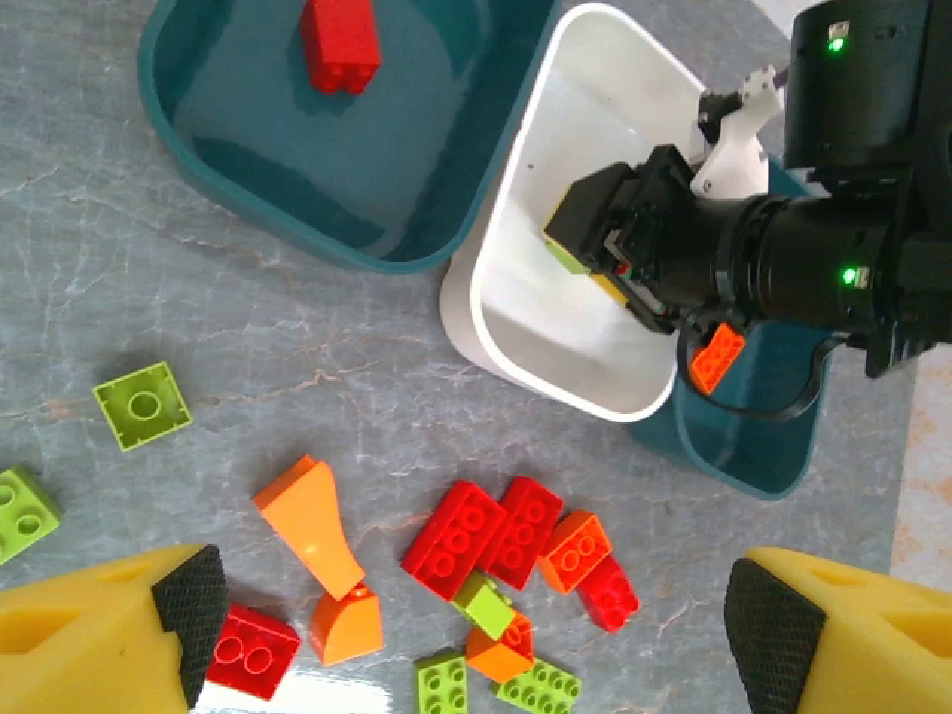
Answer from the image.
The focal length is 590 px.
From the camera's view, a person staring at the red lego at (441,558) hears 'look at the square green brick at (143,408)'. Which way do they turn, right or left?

left

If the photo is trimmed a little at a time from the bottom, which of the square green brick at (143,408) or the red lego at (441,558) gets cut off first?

the red lego

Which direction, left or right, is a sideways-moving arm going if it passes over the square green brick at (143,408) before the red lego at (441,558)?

right

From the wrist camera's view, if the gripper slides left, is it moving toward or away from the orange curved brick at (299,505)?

toward

